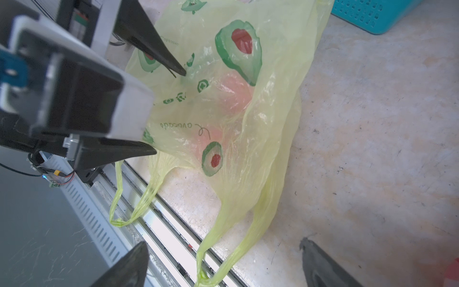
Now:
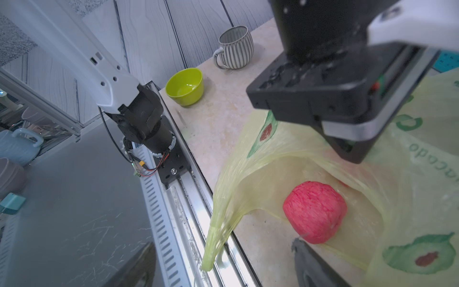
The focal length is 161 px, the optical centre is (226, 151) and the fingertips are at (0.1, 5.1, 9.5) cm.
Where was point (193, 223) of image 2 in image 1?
[125, 206]
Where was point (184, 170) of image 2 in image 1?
[104, 162]
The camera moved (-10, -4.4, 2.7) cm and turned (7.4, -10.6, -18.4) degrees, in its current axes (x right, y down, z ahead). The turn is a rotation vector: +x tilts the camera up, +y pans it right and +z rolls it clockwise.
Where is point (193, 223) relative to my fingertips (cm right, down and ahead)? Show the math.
In image 1: (125, 206)
Lens distortion: small
With the camera's turn undone = (125, 206) rotated by (-7.4, 10.6, 18.4) degrees = (145, 194)
Disparity in x = 145 - 193 = -48 px
Pixels from centre = 145 - 226 = -81 px
Depth = (focal length * move right - pixels from centre * move ahead) / disparity = (161 * (-10) - (-81) * 2.7) / (-48) = (-1610 - (-218.7)) / (-48) = -1391.3 / (-48) = 29.0 cm
Right of the camera: about -5.9 cm
Down from the camera: about 12.2 cm
Offset = (right, down, depth) - fingertips = (-5.9, 12.2, 29.0) - (0.1, 5.1, 9.5) = (-6.0, 7.1, 19.5) cm
Is that point where the fingertips would close? no
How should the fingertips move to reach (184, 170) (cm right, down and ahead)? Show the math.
In image 1: (104, 162)
Lens distortion: small
With the camera's turn undone = (104, 162) rotated by (-7.4, 10.6, 18.4) degrees = (144, 150)
Disparity in x = 144 - 184 = -40 px
Pixels from centre = 144 - 226 = -82 px
Depth = (focal length * move right - pixels from centre * move ahead) / disparity = (161 * (-10) - (-82) * 2.7) / (-40) = (-1610 - (-221.4)) / (-40) = -1388.6 / (-40) = 34.7 cm
Right of the camera: about -9.2 cm
Down from the camera: about 4.0 cm
Offset = (right, down, depth) - fingertips = (-9.2, 4.0, 34.7) - (0.1, 5.1, 9.5) = (-9.3, -1.1, 25.2) cm
Is that point where the fingertips would close? no
